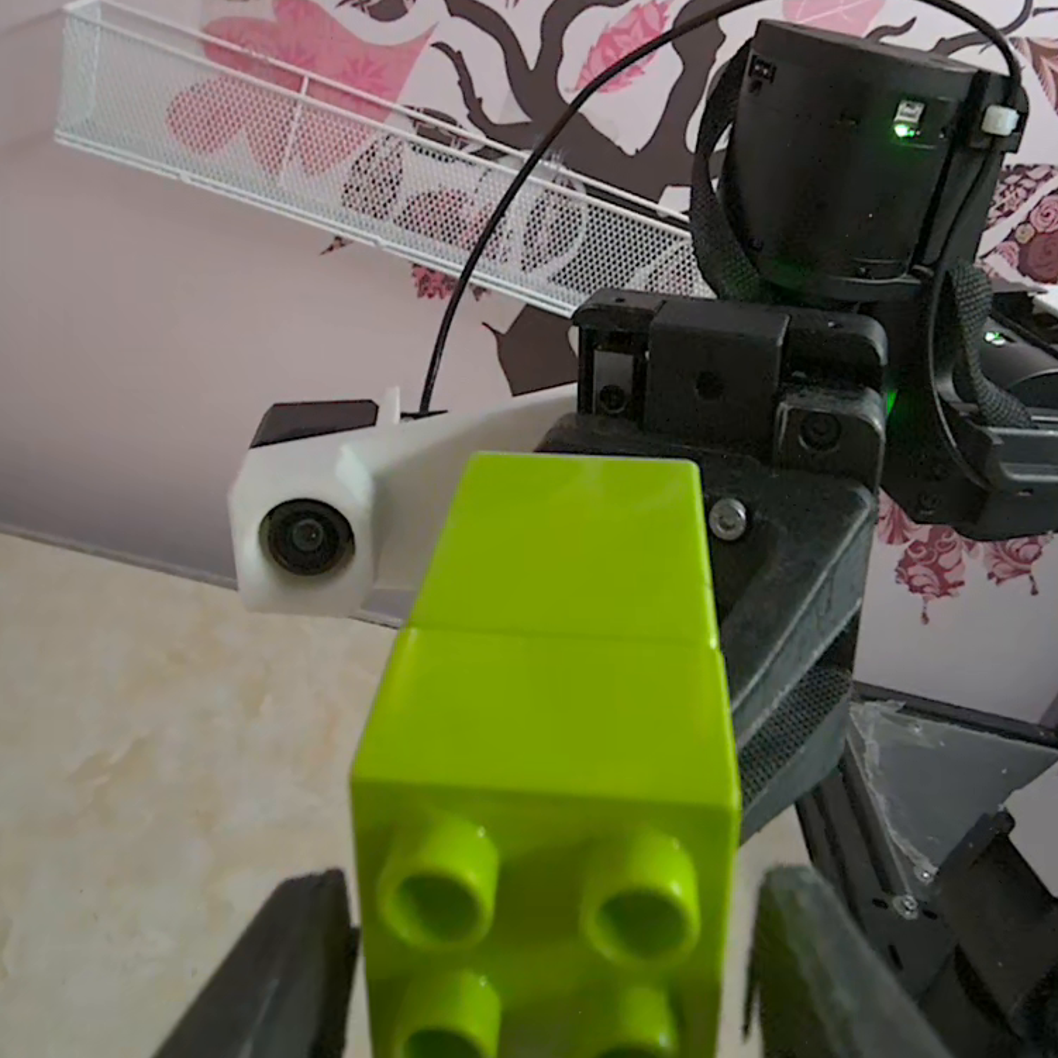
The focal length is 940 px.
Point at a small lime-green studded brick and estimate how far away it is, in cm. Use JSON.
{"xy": [547, 769], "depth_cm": 7.6}
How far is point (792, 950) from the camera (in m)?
0.080
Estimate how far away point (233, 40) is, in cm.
64.3
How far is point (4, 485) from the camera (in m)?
0.756
